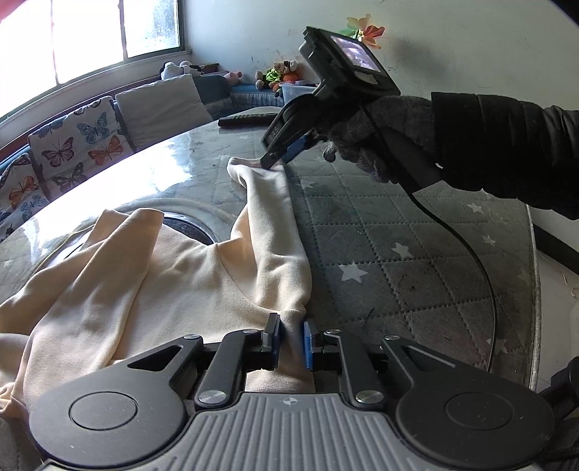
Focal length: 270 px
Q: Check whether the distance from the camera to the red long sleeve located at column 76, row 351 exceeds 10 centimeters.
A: no red long sleeve in this image
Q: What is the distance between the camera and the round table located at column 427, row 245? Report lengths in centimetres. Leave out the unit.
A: no round table in view
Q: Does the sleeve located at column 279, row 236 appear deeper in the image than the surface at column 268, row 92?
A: nope
